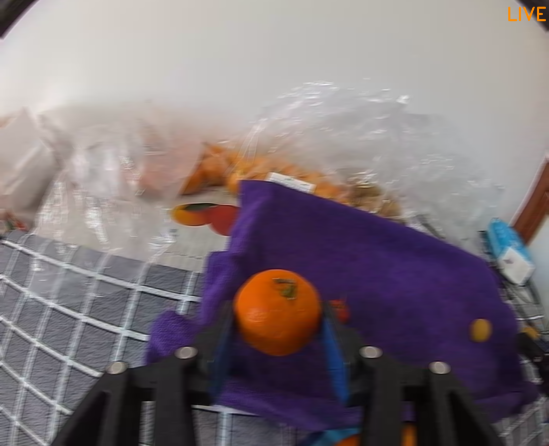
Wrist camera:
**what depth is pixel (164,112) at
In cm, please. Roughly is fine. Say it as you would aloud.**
Thirty-three centimetres.

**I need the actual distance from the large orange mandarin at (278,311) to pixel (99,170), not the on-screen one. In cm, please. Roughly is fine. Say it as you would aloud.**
Twenty-four centimetres.

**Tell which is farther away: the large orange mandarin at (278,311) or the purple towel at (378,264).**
The purple towel.

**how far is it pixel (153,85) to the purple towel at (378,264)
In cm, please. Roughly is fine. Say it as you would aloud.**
Forty-one centimetres.

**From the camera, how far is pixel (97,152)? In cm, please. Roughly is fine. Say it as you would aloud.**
Twenty-one centimetres.

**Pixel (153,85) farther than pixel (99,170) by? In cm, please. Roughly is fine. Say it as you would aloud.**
Ten centimetres.

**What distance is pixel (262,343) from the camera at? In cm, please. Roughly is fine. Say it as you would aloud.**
Ten centimetres.

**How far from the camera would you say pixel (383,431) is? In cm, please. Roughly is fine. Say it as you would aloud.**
Four centimetres.

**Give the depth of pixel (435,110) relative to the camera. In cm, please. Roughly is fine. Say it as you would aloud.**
Thirty centimetres.

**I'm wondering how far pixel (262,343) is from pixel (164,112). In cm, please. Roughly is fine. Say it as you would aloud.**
Thirty-seven centimetres.

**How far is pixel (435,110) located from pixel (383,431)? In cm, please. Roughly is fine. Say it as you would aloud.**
Forty-three centimetres.

